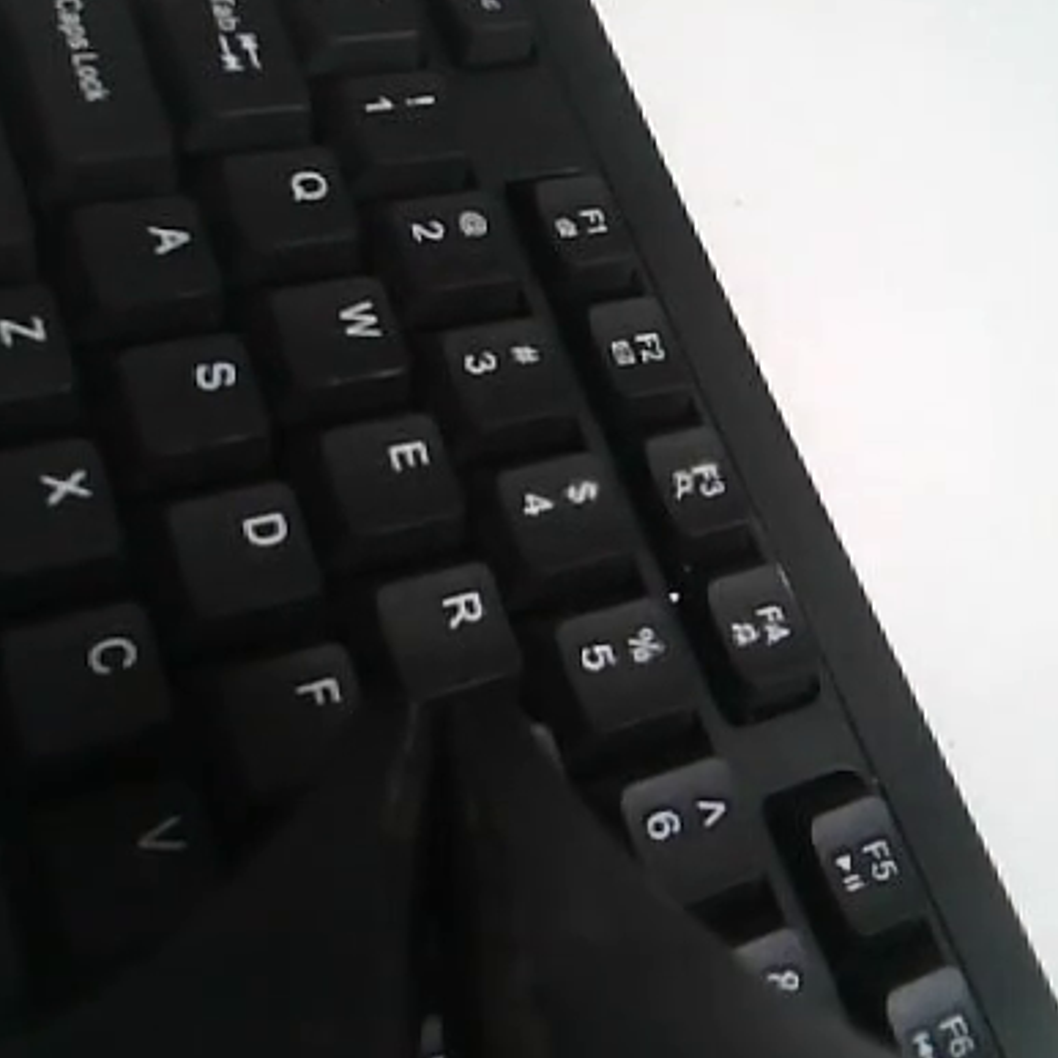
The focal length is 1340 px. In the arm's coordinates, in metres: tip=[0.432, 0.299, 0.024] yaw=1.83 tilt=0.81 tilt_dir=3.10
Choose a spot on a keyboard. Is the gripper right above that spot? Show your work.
Keyboard: pixel (107, 362)
Where the gripper would land: (379, 886)
Error right in the picture ≈ -0.032 m
Error up in the picture ≈ 0.054 m
Picture right, in the arm's axes = (cos(yaw), sin(yaw)) = (cos(1.83), sin(1.83)) = (-0.256, 0.967)
Picture up, in the arm's axes = (-sin(yaw), cos(yaw)) = (-0.967, -0.256)
Move = error right · picture right + error up · picture up = -0.032 · (-0.256, 0.967) + 0.054 · (-0.967, -0.256) = (-0.044, -0.045) m
Goal = tip + move = (0.432, 0.299) + (-0.044, -0.045) = (0.388, 0.254) m
Length of the move = √((-0.044)² + (-0.045)²) = 0.063 m
Lined up (within 0.02 m)? 0.063 ≥ 0.02, so no
